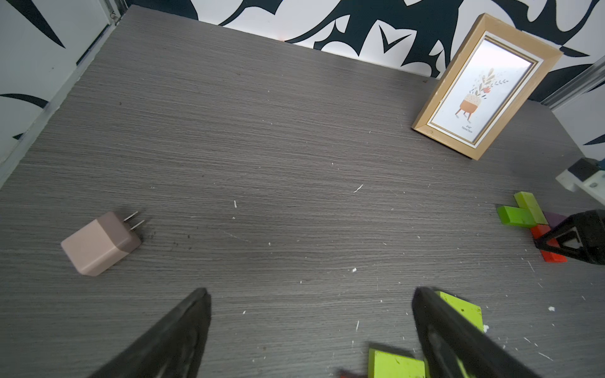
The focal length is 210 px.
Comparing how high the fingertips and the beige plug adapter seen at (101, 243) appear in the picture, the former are lower.
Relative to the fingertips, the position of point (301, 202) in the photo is higher.
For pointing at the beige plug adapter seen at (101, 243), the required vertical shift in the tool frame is down.
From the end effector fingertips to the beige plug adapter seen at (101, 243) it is 22.8 cm.
